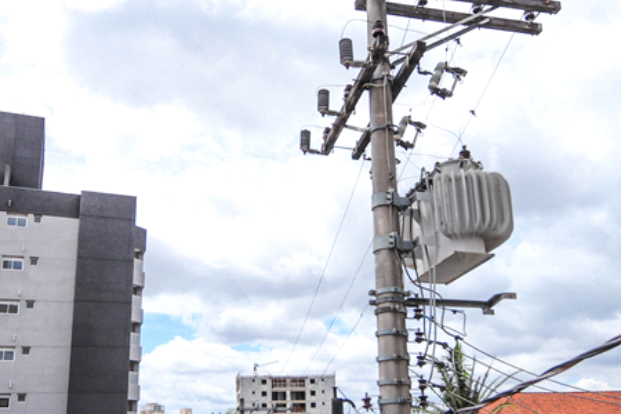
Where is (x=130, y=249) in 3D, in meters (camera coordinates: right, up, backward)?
(-10.97, -2.66, -39.89)

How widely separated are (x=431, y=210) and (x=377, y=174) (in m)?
0.79

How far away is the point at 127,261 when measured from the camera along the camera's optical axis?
129ft

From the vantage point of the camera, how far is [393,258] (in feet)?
23.7

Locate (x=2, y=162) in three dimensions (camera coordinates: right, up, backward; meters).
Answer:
(-18.90, 2.63, -40.58)

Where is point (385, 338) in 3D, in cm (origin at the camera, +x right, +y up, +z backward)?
(79, -141, -689)

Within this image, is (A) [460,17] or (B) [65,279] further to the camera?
(B) [65,279]

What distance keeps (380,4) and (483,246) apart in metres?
3.26

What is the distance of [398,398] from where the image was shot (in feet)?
21.9

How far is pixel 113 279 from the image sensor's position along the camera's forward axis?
38.7 meters

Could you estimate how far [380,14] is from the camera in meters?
8.14

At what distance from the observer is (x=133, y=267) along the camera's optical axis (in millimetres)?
40849

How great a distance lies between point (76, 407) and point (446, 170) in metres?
33.8

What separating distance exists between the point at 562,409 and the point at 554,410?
416mm

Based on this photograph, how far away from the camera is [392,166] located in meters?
7.59

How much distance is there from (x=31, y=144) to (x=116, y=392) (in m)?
16.6

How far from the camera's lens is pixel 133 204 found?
41008 millimetres

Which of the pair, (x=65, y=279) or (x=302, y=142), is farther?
(x=65, y=279)

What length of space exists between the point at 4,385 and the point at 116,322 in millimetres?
6749

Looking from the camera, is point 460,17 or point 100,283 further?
point 100,283

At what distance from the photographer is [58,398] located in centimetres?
3563
